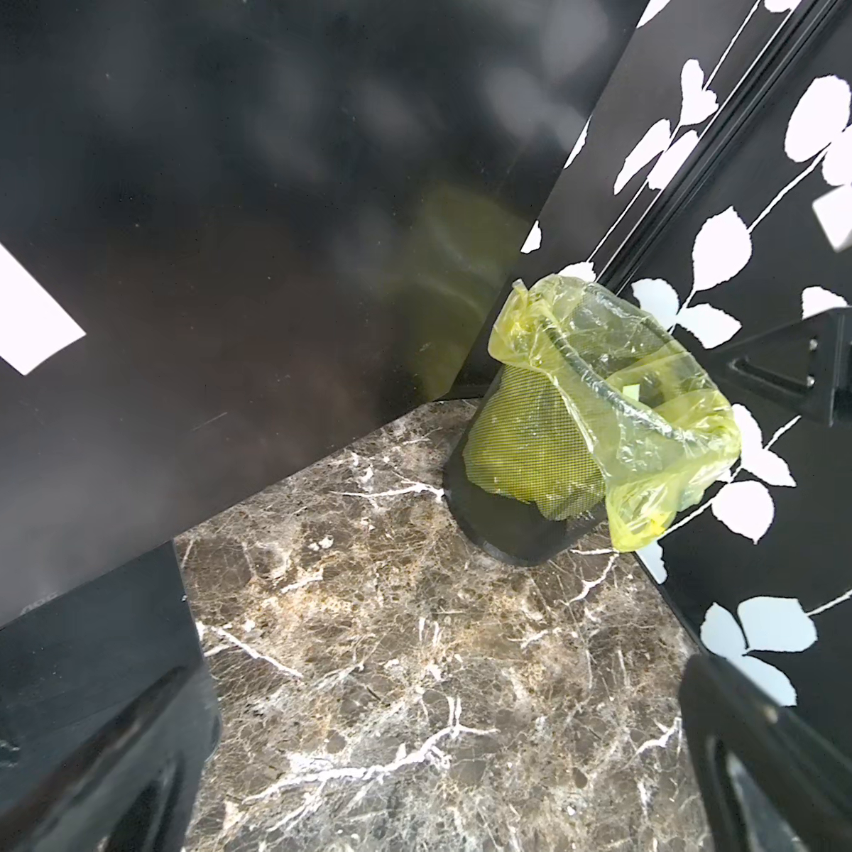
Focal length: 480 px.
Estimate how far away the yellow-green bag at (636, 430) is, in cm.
46.4
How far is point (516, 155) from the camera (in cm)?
25.5
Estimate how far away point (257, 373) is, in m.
0.223
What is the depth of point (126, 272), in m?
0.147
